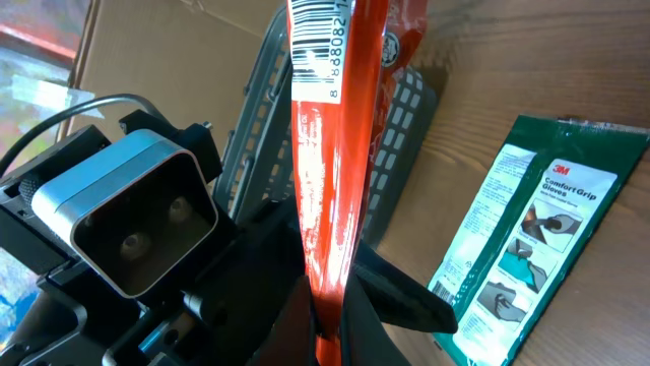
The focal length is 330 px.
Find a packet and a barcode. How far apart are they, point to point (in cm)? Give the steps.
Packet: pixel (563, 166), depth: about 34.3 cm
Barcode: pixel (319, 16), depth: about 7.1 cm
Offset in the image plane: about 25.4 cm
Depth offset = 34.3 - 7.1 = 27.2 cm
Distance = sqrt(offset in the image plane^2 + depth offset^2) = sqrt(25.4^2 + 27.2^2) = 37.2 cm
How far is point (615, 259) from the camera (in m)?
0.290
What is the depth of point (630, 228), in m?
0.288
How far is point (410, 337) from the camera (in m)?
0.475
